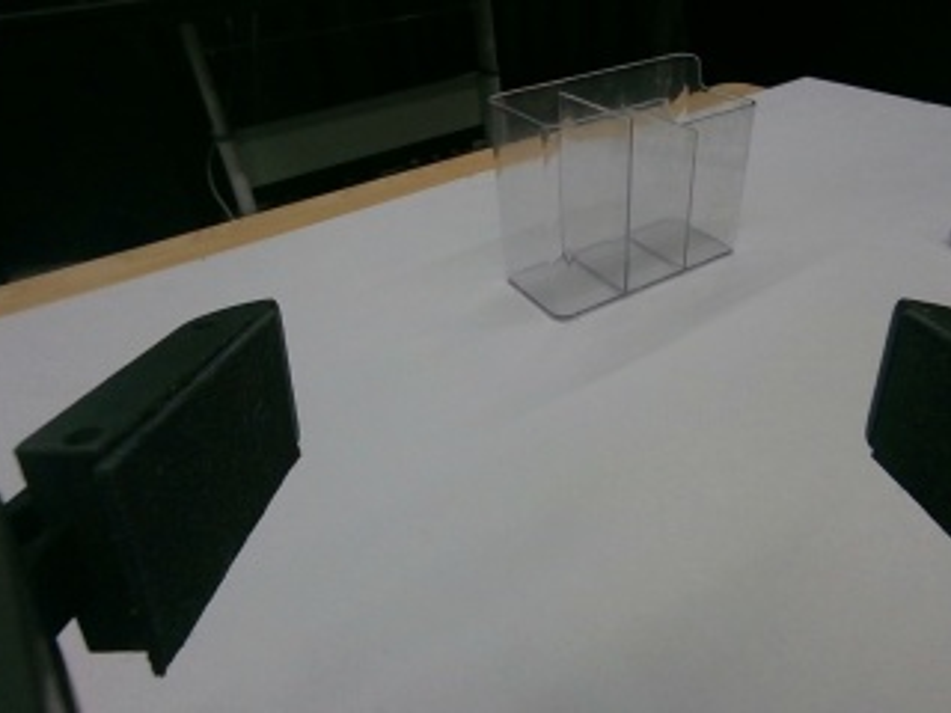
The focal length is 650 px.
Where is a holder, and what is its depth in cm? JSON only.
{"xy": [619, 141], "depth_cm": 30.1}
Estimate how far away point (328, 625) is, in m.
0.208
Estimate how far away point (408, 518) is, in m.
0.242
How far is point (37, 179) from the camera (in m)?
1.660
